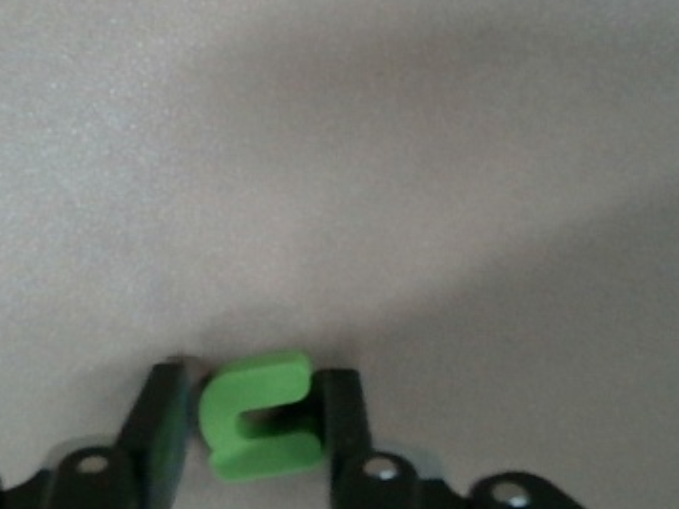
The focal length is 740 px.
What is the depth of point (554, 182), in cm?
15.1
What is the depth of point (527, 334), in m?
0.153
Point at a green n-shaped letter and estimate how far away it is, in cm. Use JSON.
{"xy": [256, 443], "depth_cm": 15.1}
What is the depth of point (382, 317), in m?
0.155
